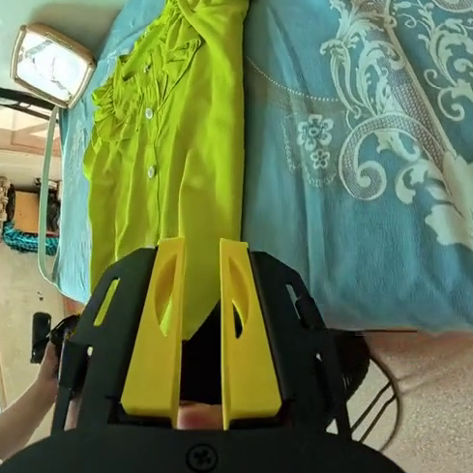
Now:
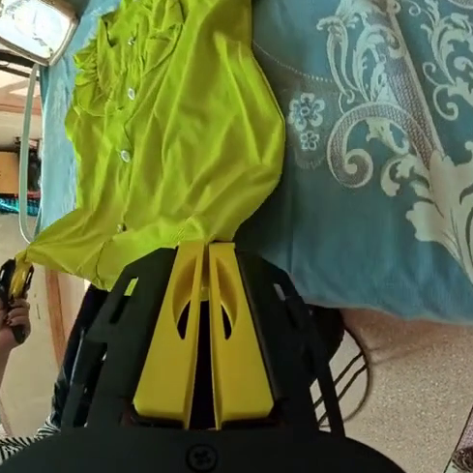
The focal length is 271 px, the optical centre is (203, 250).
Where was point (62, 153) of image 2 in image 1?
[80, 192]
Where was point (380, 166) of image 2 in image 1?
[393, 175]
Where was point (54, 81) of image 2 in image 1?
[73, 123]
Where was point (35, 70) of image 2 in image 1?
[54, 112]
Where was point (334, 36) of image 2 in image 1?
[336, 57]
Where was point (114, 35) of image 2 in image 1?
[129, 70]
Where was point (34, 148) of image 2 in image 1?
[54, 189]
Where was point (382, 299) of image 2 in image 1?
[408, 313]
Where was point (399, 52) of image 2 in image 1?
[399, 63]
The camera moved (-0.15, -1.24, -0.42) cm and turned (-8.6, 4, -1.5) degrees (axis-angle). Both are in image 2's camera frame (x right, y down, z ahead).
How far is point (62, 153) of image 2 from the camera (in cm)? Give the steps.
Match in image 1: (80, 192)
Lens distortion: too large to triangulate
Estimated depth: about 70.9 cm
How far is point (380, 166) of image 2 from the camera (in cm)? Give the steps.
Match in image 1: (393, 175)
Lens distortion: too large to triangulate
Estimated depth: about 15.5 cm
